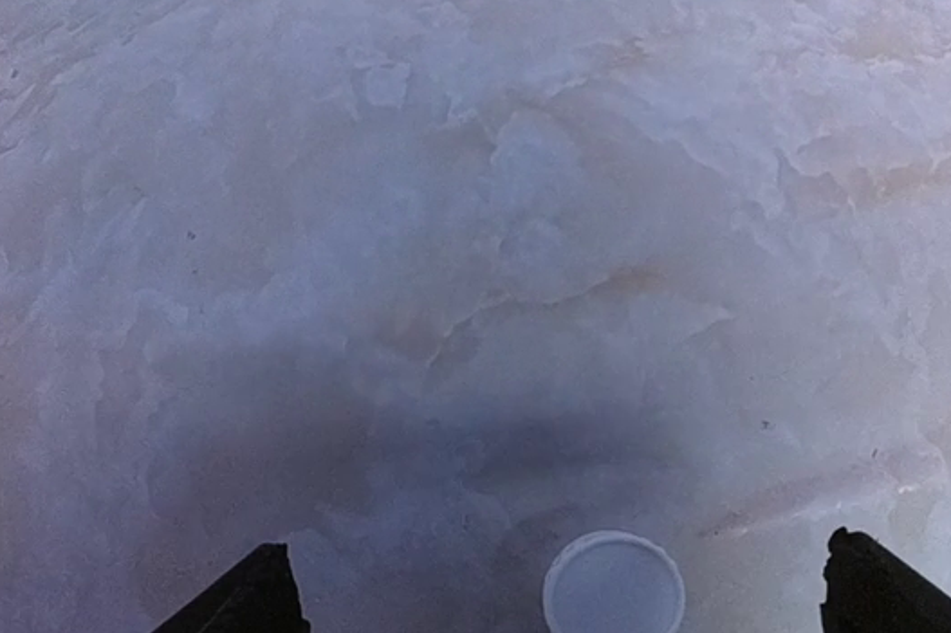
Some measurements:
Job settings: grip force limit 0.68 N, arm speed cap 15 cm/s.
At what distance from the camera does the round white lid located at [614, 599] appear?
roughly 11.7 cm
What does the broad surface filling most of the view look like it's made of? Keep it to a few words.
Marble or a marble-look material
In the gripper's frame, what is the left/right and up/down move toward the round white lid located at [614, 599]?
right 1.1 cm and down 2.5 cm
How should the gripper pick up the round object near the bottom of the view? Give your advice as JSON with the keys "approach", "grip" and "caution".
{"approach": "centre the jaws over it before closing", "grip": "light and even on opposite sides of the rim", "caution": "avoid squeezing hard or scraping the surface beneath"}
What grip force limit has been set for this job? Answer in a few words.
0.68 N
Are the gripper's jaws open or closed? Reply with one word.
Open
